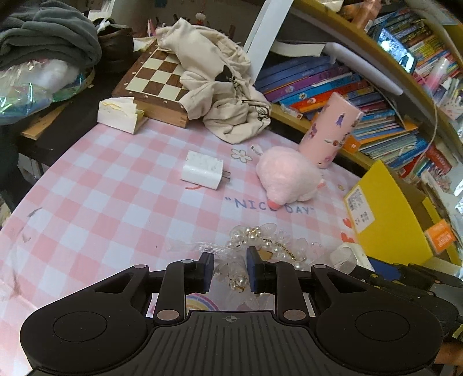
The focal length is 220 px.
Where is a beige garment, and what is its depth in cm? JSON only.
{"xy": [220, 92], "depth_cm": 34.2}
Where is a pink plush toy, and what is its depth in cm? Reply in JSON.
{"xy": [286, 175], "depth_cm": 27.7}
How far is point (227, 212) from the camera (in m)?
0.275
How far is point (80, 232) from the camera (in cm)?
18.1
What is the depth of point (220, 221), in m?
0.262
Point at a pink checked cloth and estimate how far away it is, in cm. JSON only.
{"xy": [116, 197], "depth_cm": 22.6}
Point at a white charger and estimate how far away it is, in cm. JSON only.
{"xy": [202, 171], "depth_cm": 27.2}
